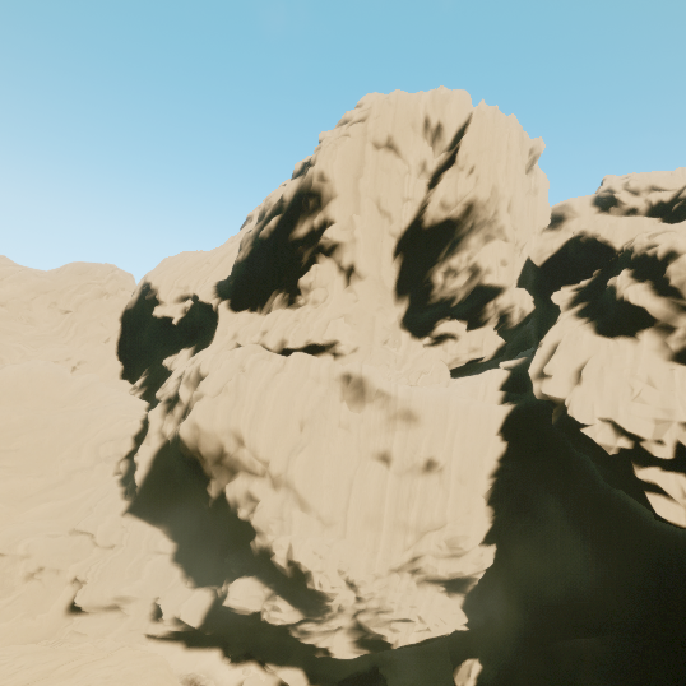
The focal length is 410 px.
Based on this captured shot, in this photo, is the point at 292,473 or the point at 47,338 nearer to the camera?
the point at 292,473

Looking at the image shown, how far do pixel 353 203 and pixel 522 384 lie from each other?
56.7 ft

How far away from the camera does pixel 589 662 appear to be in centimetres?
1729

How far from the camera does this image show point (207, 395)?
76.9ft

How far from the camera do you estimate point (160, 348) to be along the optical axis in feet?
145

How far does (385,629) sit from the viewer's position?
19978 millimetres

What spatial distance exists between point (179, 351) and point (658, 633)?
36239mm

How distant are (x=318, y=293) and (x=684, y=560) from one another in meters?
23.1

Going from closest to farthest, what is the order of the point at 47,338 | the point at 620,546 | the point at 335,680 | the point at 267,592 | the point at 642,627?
1. the point at 642,627
2. the point at 620,546
3. the point at 267,592
4. the point at 335,680
5. the point at 47,338

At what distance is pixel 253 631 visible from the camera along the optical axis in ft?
76.3

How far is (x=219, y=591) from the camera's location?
22851 millimetres

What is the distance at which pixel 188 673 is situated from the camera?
21.3 m

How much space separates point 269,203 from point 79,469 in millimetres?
23889

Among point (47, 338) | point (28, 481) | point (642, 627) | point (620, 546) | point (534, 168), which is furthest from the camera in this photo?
point (47, 338)

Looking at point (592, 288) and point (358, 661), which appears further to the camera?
point (592, 288)

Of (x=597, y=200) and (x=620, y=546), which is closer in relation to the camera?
(x=620, y=546)

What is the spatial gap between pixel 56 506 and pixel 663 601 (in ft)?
111

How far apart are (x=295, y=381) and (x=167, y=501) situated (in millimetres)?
11679

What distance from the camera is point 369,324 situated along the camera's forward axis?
28.4 meters

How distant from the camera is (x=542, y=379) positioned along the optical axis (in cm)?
2412

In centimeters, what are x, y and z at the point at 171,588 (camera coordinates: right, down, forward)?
(-1017, 1460, 2404)

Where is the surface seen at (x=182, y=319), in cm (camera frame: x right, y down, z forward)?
(-1507, -217, 3909)

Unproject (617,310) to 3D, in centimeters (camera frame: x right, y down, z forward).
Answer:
(1789, -209, 2613)
